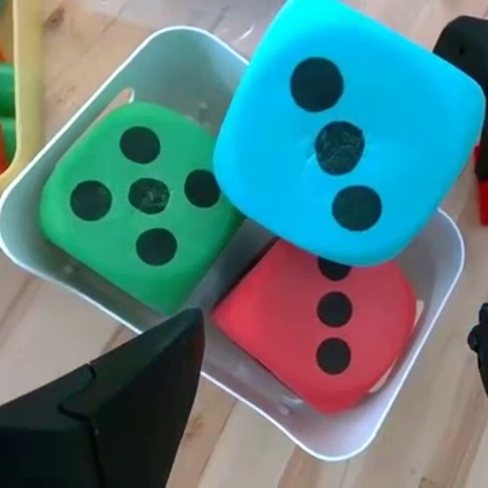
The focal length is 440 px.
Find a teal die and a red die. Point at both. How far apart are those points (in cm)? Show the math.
Teal die: pixel (344, 133), depth ≈ 14.7 cm
Red die: pixel (327, 323), depth ≈ 20.7 cm
Gap across the image ≈ 7.4 cm
Depth gap = 20.7 - 14.7 = 6.0 cm
Total distance = √(gap across the image² + depth gap²) = √(7.4² + 6.0²) = 9.5 cm
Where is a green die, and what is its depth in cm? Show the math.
Location: (136, 204)
Opposite edges: (72, 146), (220, 250)
Size in pixels = √((220 - 72)² + (250 - 146)²) = 181 px
Physical size ≈ 7.9 cm
Depth = focal length × physical size / size in pixels = 440 × 7.9 / 181 = 19.2 cm
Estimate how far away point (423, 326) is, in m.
0.225
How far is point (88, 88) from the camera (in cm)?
27.8
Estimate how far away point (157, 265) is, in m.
0.193
